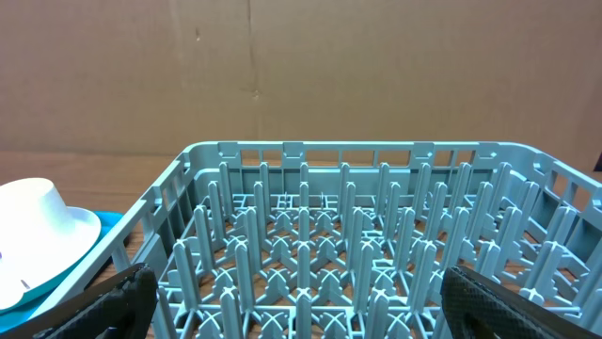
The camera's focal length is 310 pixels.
From where this photo was taken, how far away is the spot at pixel [276, 221] in centimeters? roughly 43.0 cm
Estimate depth: the spot at pixel [534, 71]. [centimeters] roughly 52.8 cm
Is the spot at pixel [88, 76] more in the foreground than the spot at pixel [51, 291]? no
The spot at pixel [471, 69] closer than 90 cm to the lens? yes
Estimate depth: the spot at pixel [578, 132]. [centimeters] roughly 56.5 cm
How far into the scene is the spot at pixel [191, 306], counting from the camera in centimeters? roughly 27.5 cm
